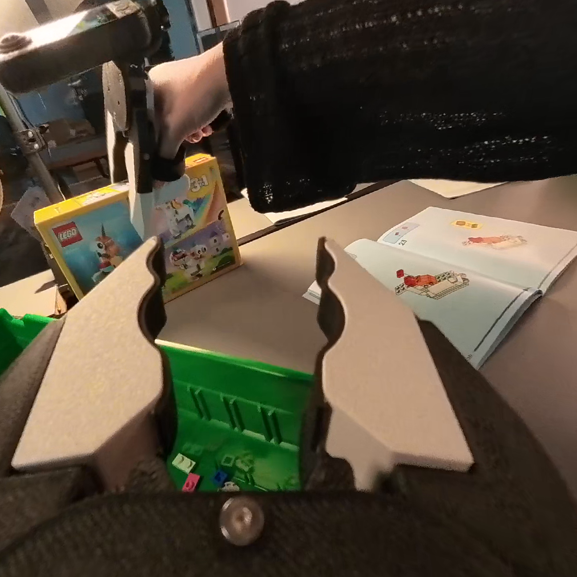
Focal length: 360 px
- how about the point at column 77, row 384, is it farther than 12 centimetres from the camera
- No.
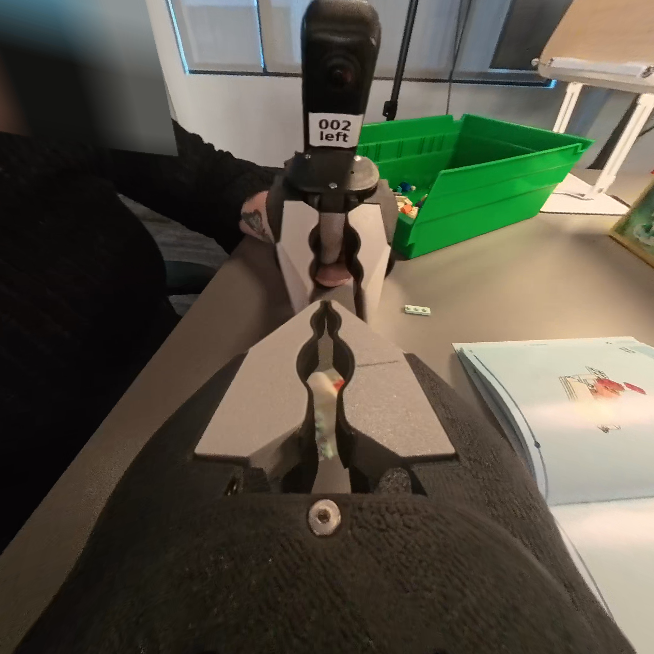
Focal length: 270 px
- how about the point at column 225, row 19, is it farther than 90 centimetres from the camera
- Yes.
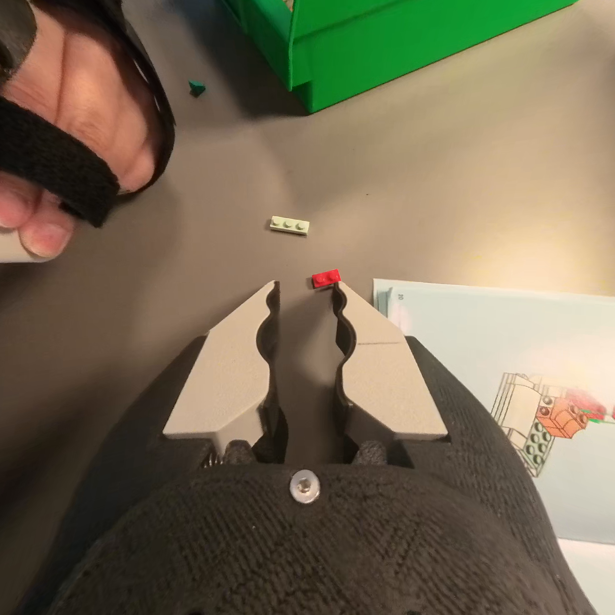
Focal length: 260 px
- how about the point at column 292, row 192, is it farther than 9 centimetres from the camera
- Yes.
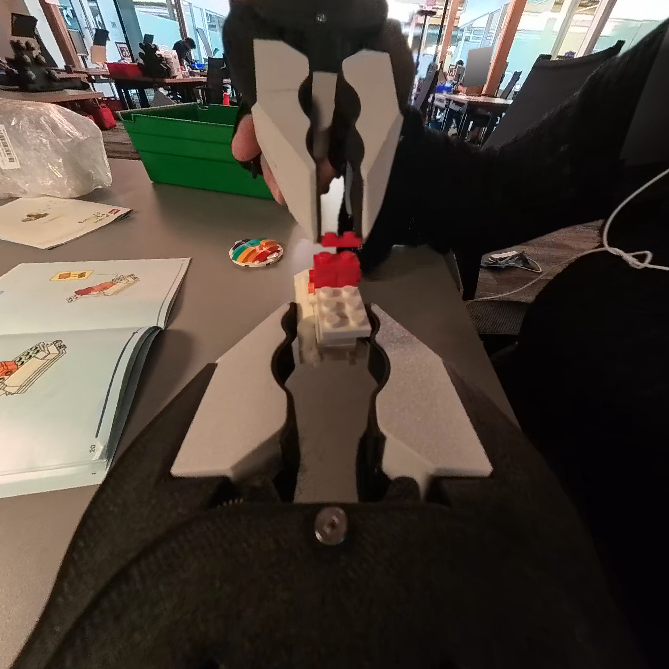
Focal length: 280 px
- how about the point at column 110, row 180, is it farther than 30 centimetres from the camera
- Yes.
